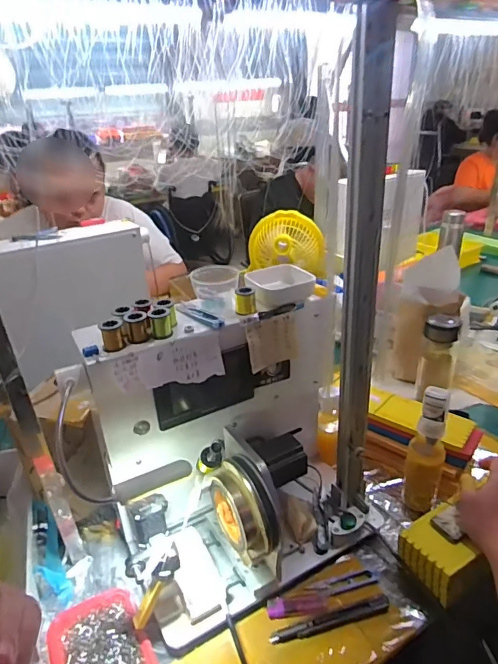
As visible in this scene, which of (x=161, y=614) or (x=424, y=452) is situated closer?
(x=161, y=614)

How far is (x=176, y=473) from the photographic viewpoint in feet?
1.62

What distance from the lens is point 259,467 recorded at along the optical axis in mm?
551

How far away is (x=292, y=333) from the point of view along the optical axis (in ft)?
2.09

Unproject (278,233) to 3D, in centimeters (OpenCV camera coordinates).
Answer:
(9.6, -32.2, 149.9)

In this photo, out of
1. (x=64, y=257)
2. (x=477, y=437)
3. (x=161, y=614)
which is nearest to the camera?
(x=161, y=614)

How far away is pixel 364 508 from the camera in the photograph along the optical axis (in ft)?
2.37

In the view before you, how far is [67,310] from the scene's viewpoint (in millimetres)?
1056

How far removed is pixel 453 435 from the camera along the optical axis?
0.79 m

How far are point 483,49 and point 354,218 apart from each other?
1.83 metres

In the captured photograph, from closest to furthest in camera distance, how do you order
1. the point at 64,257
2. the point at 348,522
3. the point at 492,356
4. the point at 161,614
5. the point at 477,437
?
1. the point at 161,614
2. the point at 348,522
3. the point at 477,437
4. the point at 64,257
5. the point at 492,356

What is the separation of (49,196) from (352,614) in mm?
1221

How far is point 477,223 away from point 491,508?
2320 mm

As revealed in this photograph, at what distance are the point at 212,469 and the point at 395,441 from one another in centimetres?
38.9

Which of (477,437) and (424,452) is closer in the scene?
(424,452)

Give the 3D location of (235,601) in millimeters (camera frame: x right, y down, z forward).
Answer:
(-17, 352, 601)

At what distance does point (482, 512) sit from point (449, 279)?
56.9cm

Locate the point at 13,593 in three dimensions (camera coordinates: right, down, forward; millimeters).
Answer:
(-150, 166, 293)

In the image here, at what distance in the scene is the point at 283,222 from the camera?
1489mm

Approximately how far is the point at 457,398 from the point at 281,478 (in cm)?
52.1

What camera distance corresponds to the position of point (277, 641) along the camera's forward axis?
1.847ft

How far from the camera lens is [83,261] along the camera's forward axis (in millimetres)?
1034
